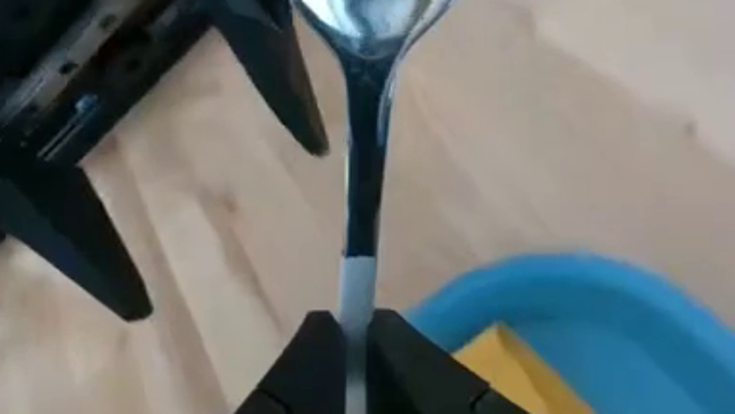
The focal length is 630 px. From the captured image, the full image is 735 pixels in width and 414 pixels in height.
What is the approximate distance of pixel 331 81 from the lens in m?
0.366

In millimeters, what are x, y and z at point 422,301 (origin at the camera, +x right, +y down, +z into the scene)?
(23, 41, 277)

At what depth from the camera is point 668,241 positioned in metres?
0.242

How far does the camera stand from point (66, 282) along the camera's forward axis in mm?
402

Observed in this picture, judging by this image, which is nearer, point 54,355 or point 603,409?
point 603,409

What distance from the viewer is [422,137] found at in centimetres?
31.7

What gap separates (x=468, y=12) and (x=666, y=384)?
205 mm

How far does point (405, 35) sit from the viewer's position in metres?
0.091

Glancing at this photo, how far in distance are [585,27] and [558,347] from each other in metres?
0.149

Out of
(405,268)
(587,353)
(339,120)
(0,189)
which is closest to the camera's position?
(0,189)

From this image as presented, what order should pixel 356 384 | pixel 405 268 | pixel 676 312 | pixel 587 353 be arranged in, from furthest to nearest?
pixel 405 268 → pixel 587 353 → pixel 676 312 → pixel 356 384

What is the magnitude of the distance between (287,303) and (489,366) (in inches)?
4.62

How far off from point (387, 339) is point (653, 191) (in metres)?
0.195

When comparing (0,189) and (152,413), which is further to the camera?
(152,413)

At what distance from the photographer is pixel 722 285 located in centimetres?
22.8

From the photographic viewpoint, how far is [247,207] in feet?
1.157

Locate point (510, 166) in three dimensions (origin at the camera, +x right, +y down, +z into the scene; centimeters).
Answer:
(6.2, -1.8, 28.7)

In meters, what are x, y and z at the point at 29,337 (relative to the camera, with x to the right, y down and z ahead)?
(-0.230, 0.089, 0.394)

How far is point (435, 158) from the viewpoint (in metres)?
0.308

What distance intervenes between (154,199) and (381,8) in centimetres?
33.7

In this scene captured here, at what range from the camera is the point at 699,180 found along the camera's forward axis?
9.72 inches

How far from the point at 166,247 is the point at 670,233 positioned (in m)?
0.266

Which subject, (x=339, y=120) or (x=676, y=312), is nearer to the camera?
(x=676, y=312)
